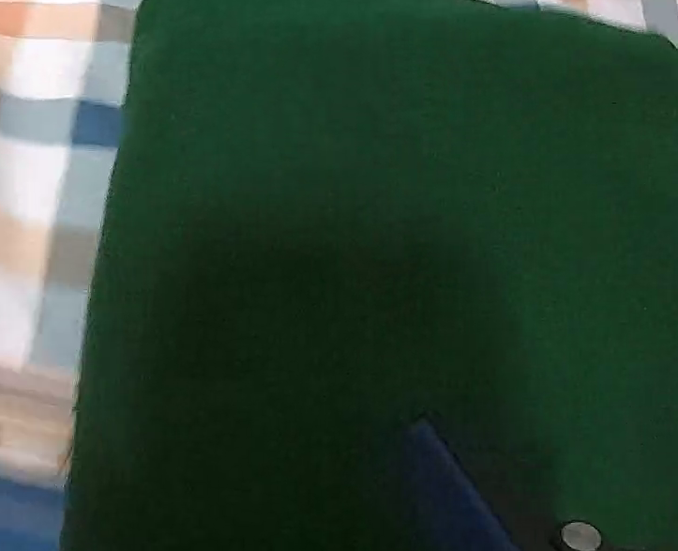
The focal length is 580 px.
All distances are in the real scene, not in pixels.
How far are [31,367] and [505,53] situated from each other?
8.73 inches

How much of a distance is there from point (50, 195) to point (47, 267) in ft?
0.115

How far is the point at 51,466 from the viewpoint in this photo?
0.182 metres

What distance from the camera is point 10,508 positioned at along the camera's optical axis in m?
0.171

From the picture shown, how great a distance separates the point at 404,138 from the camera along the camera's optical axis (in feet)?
0.643

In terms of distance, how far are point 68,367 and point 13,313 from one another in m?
0.033

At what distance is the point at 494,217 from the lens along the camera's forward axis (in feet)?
0.634

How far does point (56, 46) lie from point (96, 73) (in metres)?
0.031

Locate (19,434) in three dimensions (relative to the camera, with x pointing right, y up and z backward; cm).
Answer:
(-11.4, -6.1, -18.4)

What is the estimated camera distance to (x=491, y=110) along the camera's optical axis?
202 mm

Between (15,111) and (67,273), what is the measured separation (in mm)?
93

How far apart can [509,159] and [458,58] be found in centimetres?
4.5

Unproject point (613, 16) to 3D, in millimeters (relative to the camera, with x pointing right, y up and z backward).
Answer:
(193, 161, -325)

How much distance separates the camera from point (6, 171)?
0.224 meters

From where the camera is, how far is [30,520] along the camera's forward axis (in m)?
0.172

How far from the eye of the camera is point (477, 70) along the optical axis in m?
0.208

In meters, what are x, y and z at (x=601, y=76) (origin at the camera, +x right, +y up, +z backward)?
(0.115, 0.078, -0.215)

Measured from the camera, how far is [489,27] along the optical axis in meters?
0.216
